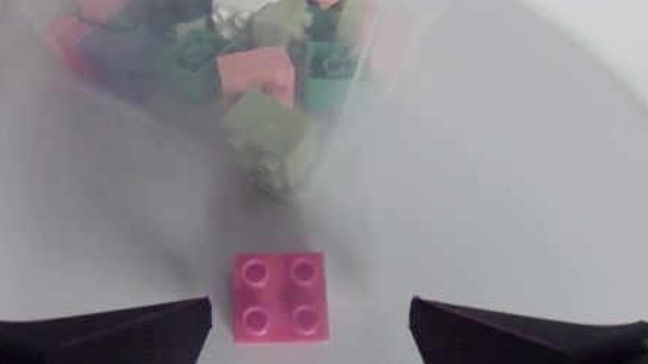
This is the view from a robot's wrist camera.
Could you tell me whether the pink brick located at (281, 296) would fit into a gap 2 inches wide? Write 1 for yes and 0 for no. 1
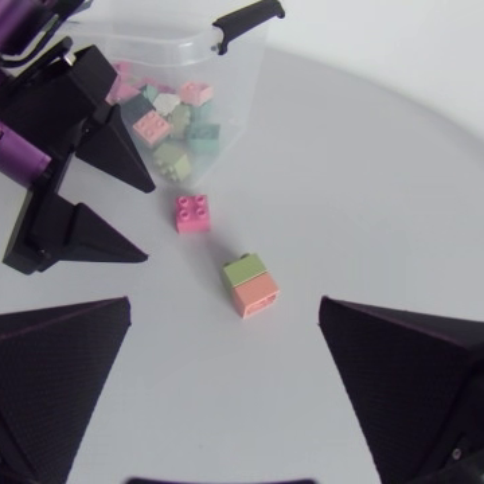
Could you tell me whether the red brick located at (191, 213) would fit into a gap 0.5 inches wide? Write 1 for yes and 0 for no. 0
